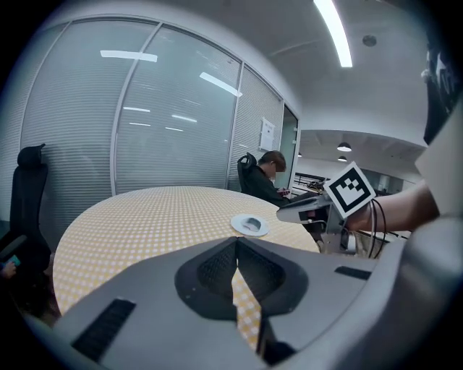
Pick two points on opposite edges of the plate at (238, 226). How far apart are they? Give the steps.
True size ≈ 14.9 cm
Opposite edges: (230, 220), (269, 231)
Size in pixels = √((269 − 230)² + (231 − 220)²) = 41 px
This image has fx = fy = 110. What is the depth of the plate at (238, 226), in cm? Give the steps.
Distance = focal length × true size / size in pixels = 110 × 14.9 / 41 = 40.0 cm
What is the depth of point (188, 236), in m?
0.299
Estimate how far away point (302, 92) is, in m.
2.125
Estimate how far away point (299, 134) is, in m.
2.337
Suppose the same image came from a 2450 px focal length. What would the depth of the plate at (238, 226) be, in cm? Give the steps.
Distance = focal length × true size / size in pixels = 2450 × 14.9 / 41 = 890.4 cm
